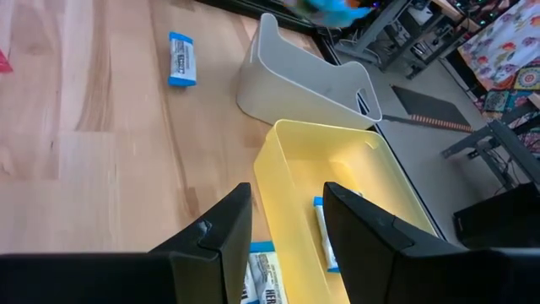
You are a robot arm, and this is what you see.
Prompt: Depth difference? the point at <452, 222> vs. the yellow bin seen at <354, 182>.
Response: Something like 5.4 ft.

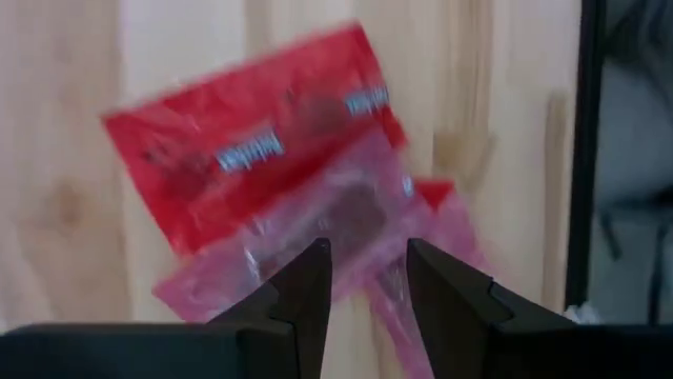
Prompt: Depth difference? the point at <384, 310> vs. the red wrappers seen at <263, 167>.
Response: Something like 0.1 ft.

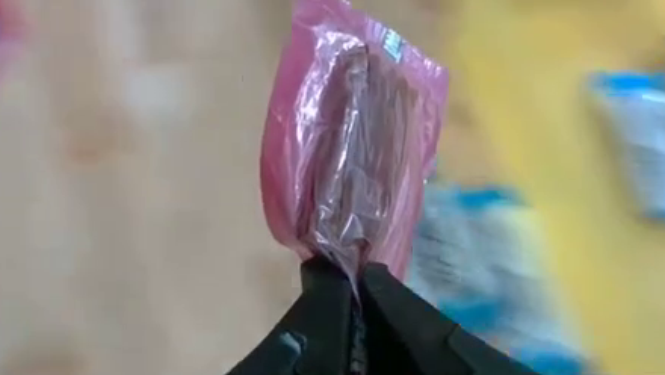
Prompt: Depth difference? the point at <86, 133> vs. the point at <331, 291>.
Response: Something like 0.6 ft.

